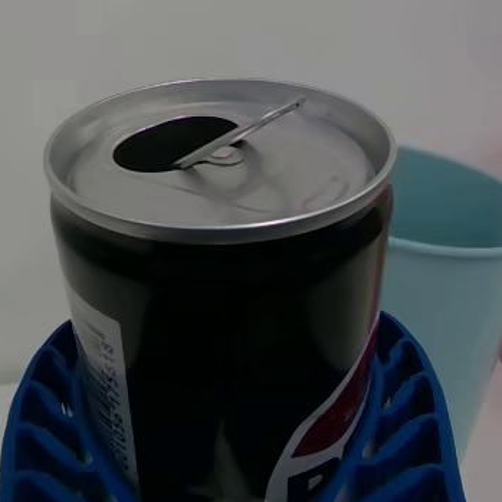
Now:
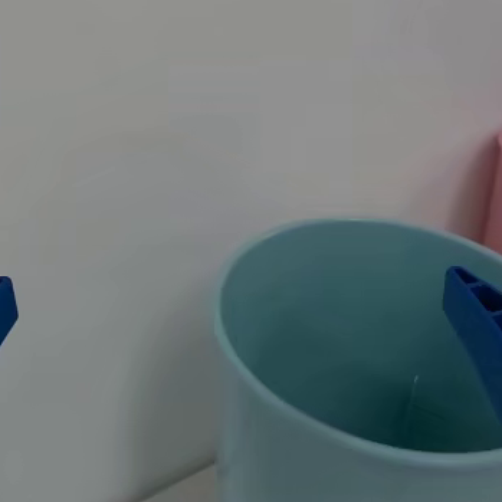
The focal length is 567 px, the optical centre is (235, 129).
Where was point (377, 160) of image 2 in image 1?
[428, 128]
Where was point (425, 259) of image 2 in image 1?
[443, 189]
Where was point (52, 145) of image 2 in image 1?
[166, 47]
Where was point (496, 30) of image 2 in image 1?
out of view
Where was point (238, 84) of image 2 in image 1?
[312, 32]
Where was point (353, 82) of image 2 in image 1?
[412, 53]
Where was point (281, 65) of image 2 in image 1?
[350, 24]
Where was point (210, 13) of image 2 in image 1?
out of view
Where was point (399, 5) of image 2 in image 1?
out of view
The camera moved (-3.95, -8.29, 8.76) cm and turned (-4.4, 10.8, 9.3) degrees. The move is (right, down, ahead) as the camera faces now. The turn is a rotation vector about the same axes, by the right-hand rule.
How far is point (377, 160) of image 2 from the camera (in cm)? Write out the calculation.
In image 1: (428, 128)
Lens distortion: small
Without the rotation = (428, 128) rotated by (4.4, -10.8, -9.3) degrees = (310, 64)
Shift in y = 64 - 160 = -96 px
Pixels from centre = 64 - 129 = -65 px
Depth = (focal length · move down - pixels from centre · move ahead) / shift = (567 · (-8.29) - (-65) · 8.76) / (-96) = (-4700.43 - (-569.4)) / (-96) = -4131.03 / (-96) = 43.0 cm
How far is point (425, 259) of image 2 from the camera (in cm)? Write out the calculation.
In image 1: (443, 189)
Lens distortion: small
Without the rotation = (443, 189) rotated by (4.4, -10.8, -9.3) degrees = (331, 119)
Shift in y = 119 - 259 = -140 px
Pixels from centre = 119 - 129 = -10 px
Depth = (focal length · move down - pixels from centre · move ahead) / shift = (567 · (-8.29) - (-10) · 8.76) / (-140) = (-4700.43 - (-87.6)) / (-140) = -4612.83 / (-140) = 32.9 cm
